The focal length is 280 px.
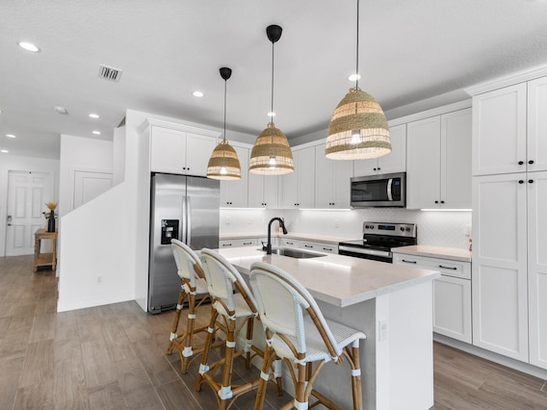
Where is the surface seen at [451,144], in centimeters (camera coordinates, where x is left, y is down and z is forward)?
(-195, -66, 315)

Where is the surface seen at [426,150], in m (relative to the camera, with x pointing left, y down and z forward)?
(-1.78, -0.64, 3.35)

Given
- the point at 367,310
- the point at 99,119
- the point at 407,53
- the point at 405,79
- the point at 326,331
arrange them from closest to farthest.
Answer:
the point at 326,331 → the point at 367,310 → the point at 407,53 → the point at 405,79 → the point at 99,119

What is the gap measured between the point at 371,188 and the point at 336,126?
252cm

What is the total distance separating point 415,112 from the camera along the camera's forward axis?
3787 millimetres

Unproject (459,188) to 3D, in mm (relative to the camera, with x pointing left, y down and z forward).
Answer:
(-1995, -181, 3074)

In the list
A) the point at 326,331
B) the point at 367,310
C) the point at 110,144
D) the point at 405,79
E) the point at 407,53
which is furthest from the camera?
the point at 110,144

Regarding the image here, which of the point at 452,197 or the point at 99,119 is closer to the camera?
the point at 452,197

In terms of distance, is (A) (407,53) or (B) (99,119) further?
(B) (99,119)

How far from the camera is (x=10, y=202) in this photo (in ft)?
24.3

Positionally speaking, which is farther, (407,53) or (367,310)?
(407,53)

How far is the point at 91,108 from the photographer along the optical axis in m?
4.09

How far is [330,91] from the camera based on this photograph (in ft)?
11.2

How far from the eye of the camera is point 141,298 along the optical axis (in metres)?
3.91

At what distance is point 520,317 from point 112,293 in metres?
4.70

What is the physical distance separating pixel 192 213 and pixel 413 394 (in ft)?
10.5

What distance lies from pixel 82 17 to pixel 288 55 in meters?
1.65

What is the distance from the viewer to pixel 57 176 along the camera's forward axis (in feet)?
26.2

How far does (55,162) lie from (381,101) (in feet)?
28.6

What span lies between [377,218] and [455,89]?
1.85 metres

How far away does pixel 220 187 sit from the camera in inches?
172

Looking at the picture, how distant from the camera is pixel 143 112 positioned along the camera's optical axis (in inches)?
167

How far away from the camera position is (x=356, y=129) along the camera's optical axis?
1.48 m
